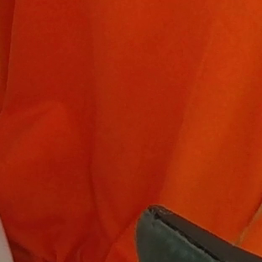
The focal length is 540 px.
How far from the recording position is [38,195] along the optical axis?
525 millimetres

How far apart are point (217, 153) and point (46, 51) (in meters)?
0.173

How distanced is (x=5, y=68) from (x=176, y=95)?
0.745 ft

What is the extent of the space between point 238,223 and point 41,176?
0.194 m

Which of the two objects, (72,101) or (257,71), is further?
(72,101)

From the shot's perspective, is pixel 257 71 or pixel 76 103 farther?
pixel 76 103

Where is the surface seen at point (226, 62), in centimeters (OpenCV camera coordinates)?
(4.4, -3.4, 29.4)

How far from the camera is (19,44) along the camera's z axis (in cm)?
43.9

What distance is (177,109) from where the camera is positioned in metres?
0.360

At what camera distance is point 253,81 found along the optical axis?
29.6 cm

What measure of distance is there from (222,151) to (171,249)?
0.223 m

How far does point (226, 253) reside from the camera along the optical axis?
11.3 centimetres

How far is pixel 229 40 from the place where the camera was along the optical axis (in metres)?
0.285

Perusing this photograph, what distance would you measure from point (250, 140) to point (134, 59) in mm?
85

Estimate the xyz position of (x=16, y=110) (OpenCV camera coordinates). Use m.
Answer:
(-0.115, -0.021, 0.541)

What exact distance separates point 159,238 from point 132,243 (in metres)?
0.385

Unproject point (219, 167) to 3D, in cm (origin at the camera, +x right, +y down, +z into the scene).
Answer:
(5.1, 2.3, 35.7)

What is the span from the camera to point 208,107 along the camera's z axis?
322 mm

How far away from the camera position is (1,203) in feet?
1.702

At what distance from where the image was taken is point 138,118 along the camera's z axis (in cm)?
40.1
